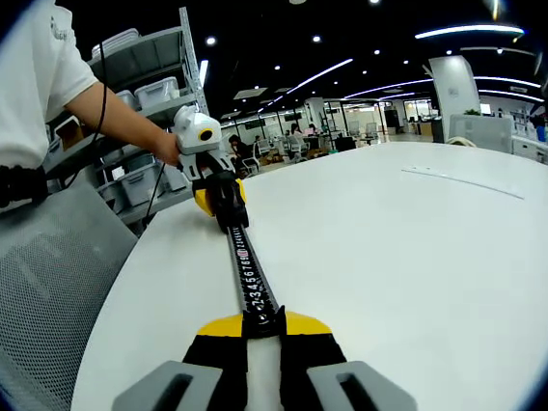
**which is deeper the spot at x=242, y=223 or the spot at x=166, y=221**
The spot at x=166, y=221

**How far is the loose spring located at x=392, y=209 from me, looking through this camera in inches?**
No loose spring in view

